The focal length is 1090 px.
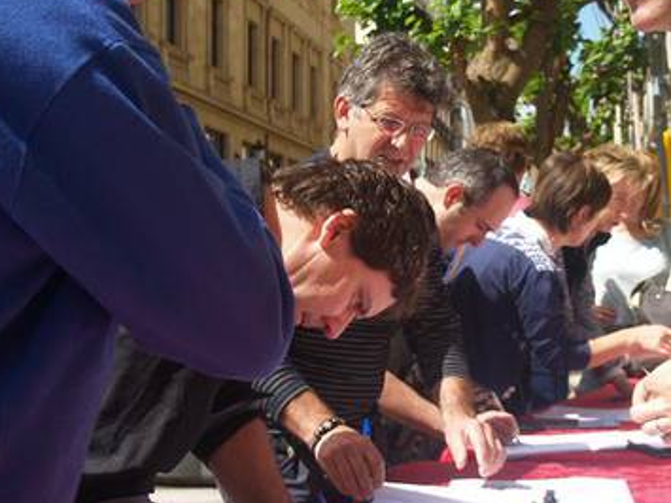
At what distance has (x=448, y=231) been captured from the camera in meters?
3.41

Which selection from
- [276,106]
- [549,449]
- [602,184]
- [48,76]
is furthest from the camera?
[276,106]

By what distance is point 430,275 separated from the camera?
3.01m

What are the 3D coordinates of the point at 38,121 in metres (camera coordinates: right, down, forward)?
(-0.26, -0.11, 0.94)

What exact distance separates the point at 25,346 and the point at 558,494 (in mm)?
1586

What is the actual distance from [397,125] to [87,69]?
8.06ft

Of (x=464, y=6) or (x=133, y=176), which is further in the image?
(x=464, y=6)

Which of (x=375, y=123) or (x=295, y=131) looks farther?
(x=295, y=131)

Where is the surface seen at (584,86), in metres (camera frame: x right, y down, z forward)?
(3.66, -2.42, 15.77)

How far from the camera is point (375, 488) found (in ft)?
7.02

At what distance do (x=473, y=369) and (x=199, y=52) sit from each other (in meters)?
24.6

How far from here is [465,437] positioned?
2.57 metres

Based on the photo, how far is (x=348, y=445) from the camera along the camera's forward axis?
2.09m

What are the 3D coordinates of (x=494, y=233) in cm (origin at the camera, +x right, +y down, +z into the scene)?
(51, -6, 349)

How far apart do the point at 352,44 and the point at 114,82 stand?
37.7ft

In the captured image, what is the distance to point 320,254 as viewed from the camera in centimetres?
194

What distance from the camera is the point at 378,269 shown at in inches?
77.7

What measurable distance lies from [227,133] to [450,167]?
26.0 metres

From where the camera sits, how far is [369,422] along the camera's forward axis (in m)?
2.79

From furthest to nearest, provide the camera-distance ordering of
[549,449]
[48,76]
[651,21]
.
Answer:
1. [549,449]
2. [651,21]
3. [48,76]

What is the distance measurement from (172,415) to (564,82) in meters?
12.5

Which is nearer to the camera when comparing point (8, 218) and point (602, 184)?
point (8, 218)

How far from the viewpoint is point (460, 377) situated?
9.59ft
